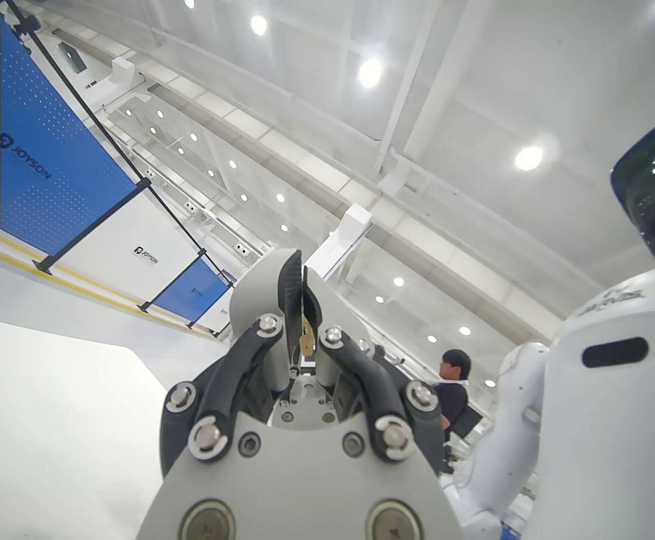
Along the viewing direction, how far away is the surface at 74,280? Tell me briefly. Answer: Maybe 2.19 meters.
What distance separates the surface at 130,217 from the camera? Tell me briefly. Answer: About 2.33 meters.
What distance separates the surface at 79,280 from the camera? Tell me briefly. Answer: Somewhere near 2.26 meters.
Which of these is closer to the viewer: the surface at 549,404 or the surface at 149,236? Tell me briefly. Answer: The surface at 549,404 is closer.
